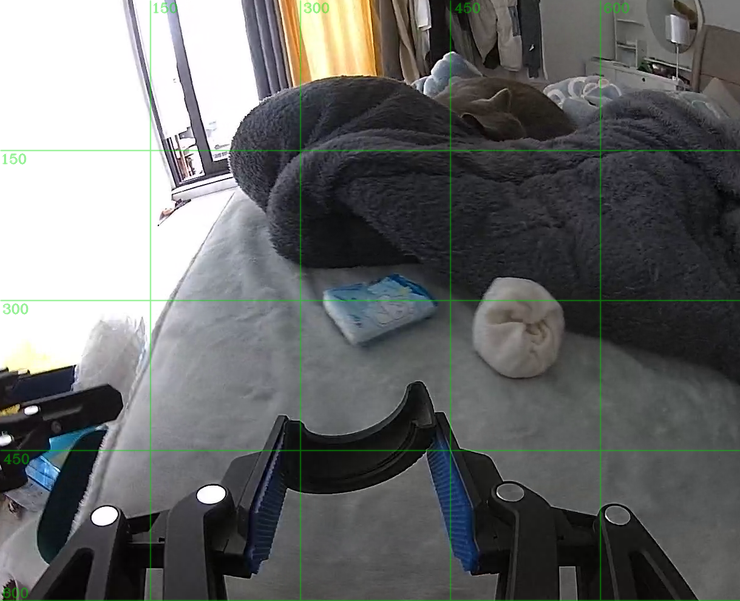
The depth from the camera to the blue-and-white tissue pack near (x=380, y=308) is 26.9 cm.
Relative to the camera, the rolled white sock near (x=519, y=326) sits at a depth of 21.8 cm.
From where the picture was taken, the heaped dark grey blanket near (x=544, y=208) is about 27.0 cm away.
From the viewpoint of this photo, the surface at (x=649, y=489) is 14.0 cm away.
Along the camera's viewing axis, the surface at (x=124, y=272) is 143.6 cm out.
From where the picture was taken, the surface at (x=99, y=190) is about 133.7 cm away.
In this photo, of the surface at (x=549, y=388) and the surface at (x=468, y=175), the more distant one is the surface at (x=468, y=175).
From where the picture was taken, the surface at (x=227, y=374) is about 24.1 cm away.
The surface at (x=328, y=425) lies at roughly 20.4 cm from the camera.
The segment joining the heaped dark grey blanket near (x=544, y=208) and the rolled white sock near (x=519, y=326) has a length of 11.5 cm.
